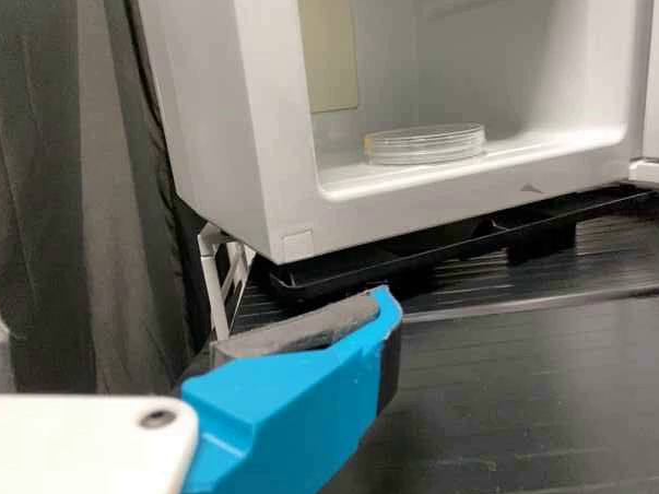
the spot at x=303, y=128 range from camera: 26.8 cm
the spot at x=112, y=313 ↔ the spot at x=110, y=337 distance: 4.3 cm
the spot at x=0, y=243 camera distance: 73.4 cm
the spot at x=303, y=128 ↔ the spot at x=34, y=149 distance: 66.2 cm
